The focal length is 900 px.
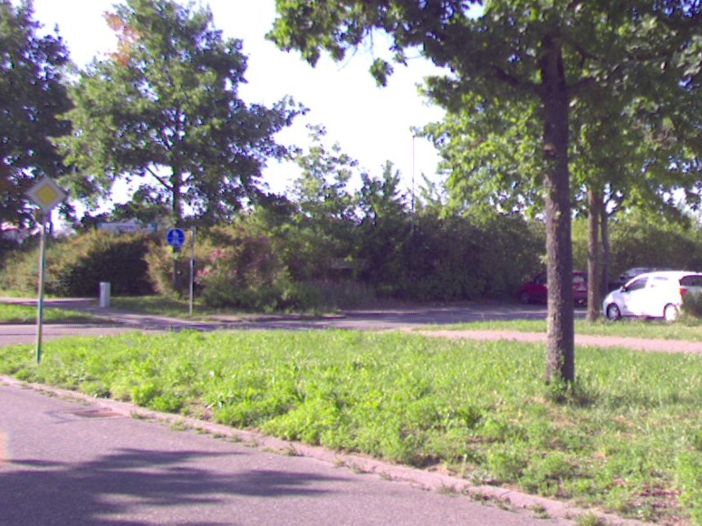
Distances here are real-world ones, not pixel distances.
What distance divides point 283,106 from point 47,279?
12.4m

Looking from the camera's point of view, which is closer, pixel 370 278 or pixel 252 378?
pixel 252 378

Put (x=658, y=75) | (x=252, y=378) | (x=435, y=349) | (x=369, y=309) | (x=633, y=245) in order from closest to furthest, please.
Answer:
(x=658, y=75) < (x=252, y=378) < (x=435, y=349) < (x=369, y=309) < (x=633, y=245)

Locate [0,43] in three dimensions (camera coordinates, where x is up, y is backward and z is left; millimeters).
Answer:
(10010, -45408, 16014)

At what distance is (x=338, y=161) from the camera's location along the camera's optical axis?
39356mm

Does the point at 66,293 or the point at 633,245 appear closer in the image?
the point at 66,293

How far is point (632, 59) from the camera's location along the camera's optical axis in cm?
928

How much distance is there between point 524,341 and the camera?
58.9 ft

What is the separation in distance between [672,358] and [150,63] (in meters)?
22.9

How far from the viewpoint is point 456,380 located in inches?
433

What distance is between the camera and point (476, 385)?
10.5 meters

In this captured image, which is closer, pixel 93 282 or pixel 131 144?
pixel 131 144

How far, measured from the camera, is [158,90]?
116ft

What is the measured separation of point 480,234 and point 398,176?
172 inches

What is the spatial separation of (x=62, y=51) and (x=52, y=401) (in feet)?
127

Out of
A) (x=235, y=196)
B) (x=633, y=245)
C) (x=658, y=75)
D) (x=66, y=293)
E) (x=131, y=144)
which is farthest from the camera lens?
(x=633, y=245)

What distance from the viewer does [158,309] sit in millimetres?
33253

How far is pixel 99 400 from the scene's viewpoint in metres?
11.3

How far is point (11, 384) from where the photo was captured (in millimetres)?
13115

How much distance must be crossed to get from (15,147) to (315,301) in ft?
72.6

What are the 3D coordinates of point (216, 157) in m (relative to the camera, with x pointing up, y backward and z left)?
(3.27, -30.00, 4.18)

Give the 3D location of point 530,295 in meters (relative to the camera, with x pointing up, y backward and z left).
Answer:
(-1.38, -38.77, -7.84)

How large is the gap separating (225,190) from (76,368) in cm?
2063
